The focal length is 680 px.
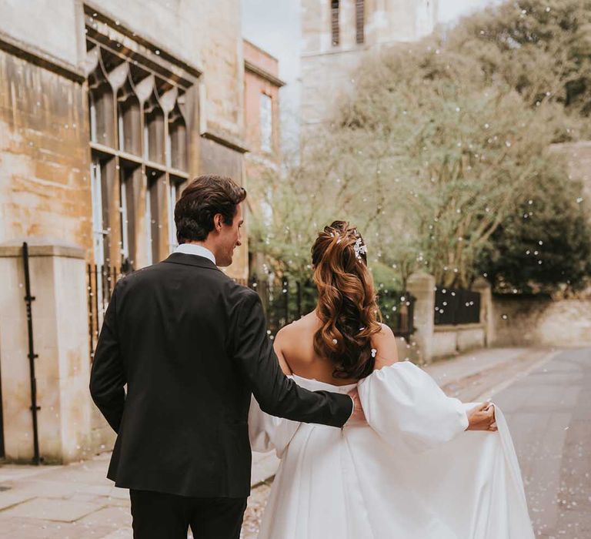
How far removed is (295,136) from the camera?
1441cm

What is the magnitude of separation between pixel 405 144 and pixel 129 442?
1444 centimetres

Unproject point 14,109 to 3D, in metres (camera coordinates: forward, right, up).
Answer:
(6.73, -2.79, 1.58)

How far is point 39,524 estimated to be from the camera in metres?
4.53

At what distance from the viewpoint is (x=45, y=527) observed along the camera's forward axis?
4488 millimetres

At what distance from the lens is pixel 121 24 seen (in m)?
8.34

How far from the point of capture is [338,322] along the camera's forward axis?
8.87 ft

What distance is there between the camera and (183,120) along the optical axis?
10.1m

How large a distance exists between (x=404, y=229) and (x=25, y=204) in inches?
421

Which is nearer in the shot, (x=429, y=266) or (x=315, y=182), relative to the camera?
(x=315, y=182)

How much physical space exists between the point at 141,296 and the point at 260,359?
1.43ft

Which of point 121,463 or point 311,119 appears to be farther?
point 311,119

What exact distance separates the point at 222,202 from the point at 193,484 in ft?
2.97

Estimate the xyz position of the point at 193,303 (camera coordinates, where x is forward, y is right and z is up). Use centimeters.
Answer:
(214, -32, -11)

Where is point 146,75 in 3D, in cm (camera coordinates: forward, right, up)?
(921, -202, 263)

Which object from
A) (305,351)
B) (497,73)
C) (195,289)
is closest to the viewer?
(195,289)

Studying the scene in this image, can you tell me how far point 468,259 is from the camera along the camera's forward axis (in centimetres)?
2075

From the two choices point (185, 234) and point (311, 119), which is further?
point (311, 119)

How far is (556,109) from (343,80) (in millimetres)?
15017

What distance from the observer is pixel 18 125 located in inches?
267

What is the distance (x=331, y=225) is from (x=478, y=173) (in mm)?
16822

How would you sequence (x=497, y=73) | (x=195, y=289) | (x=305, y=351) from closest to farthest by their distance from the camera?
(x=195, y=289)
(x=305, y=351)
(x=497, y=73)

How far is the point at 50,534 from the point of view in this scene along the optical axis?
4.34m
